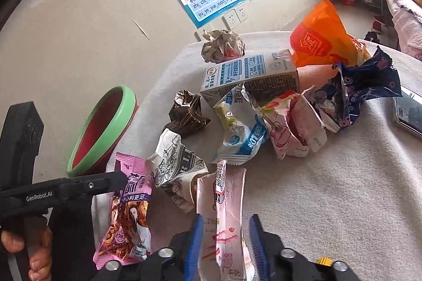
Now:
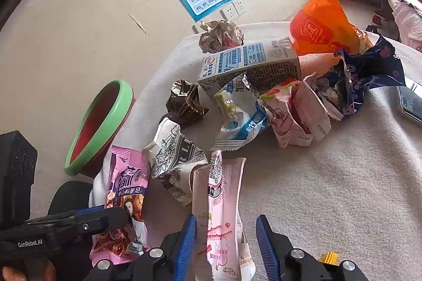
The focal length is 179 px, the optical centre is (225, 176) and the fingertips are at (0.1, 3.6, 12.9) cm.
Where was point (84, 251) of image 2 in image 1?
[86, 252]
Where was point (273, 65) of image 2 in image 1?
[272, 77]
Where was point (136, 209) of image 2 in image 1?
[140, 215]
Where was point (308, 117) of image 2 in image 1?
[305, 129]
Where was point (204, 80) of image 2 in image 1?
[206, 91]
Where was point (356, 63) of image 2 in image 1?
[354, 75]
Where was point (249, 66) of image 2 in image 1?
[249, 79]
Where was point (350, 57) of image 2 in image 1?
[347, 70]
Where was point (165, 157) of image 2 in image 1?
[168, 166]
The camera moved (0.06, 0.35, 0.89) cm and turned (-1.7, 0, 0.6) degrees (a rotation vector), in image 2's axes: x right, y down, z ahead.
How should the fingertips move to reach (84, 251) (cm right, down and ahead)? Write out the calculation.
Same point in image 1: (86, 252)
Lens distortion: too large to triangulate
Estimated depth ≈ 19.5 cm
Right of the camera ≈ -22.0 cm
Down from the camera ≈ 11.8 cm
Offset = (right, down, depth) - fingertips = (-22.0, 11.8, 19.5) - (0.1, 3.6, 12.9) = (-22.1, 8.2, 6.6) cm
Between the fingers? no
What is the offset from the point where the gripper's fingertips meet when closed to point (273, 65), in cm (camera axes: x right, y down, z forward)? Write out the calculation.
Same point in image 1: (272, 77)
Lens distortion: too large to triangulate
Estimated depth ≈ 14.8 cm
Right of the camera ≈ 4.8 cm
Down from the camera ≈ -11.0 cm
Offset = (right, down, depth) - fingertips = (4.8, -11.0, 14.8) - (0.1, 3.6, 12.9) = (4.7, -14.6, 1.9) cm
Between the fingers? no
